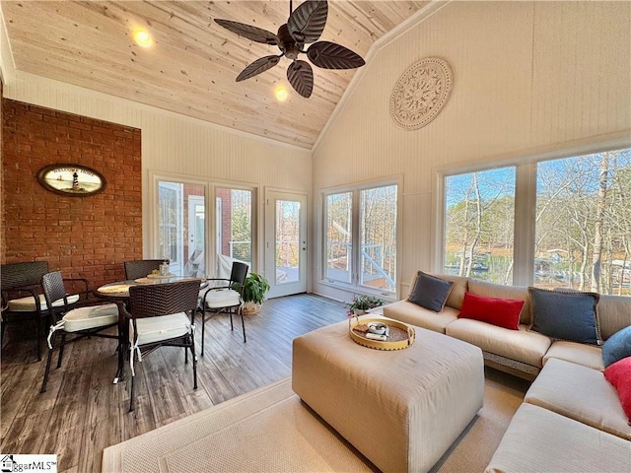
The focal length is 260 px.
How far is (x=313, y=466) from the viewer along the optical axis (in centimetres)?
146

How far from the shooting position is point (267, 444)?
160 cm

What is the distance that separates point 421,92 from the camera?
3.65m

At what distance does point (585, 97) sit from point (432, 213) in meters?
1.81

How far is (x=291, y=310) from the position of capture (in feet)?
14.2

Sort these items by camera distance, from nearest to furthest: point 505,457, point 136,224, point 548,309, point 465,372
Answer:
point 505,457 < point 465,372 < point 548,309 < point 136,224

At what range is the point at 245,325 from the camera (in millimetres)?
3604

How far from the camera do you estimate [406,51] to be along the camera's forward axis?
3.79 metres

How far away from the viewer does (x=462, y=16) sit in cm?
322

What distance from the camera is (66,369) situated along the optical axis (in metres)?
2.40

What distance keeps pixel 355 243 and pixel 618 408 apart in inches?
142

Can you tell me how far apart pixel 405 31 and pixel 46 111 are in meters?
4.94

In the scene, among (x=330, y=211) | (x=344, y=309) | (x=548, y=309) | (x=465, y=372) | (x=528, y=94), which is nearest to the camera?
(x=465, y=372)

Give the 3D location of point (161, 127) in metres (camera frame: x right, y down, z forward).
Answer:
(-2.37, -1.67, 3.91)

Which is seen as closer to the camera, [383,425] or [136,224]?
[383,425]

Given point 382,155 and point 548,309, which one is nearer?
point 548,309

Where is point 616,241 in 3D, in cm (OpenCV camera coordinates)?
(288, 5, 244)

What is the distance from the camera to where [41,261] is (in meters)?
3.13

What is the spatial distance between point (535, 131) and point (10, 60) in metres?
5.89

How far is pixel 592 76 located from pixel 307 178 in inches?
166

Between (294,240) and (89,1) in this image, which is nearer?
(89,1)

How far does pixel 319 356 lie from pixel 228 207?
3569 mm

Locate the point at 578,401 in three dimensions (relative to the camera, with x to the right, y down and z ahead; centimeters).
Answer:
(146, 92, 142)
